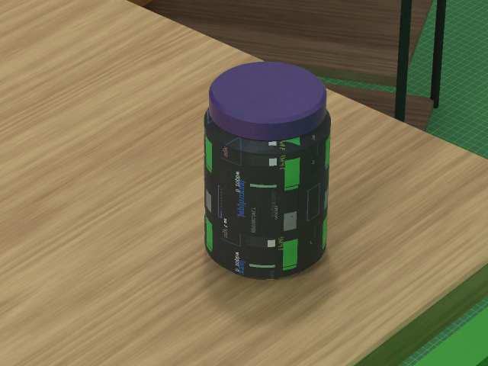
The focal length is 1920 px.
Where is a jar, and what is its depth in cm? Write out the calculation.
Position in the image: (266, 170)
Edges: (267, 62), (267, 279)
Span in pixels = 279 - 62 = 217 px
Real span ≈ 12.5 cm
Depth = focal length × real span / span in pixels = 1920 × 12.5 / 217 = 110.6 cm
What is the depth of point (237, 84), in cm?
108.4
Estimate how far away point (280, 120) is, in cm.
105.4
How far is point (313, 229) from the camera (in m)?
1.104
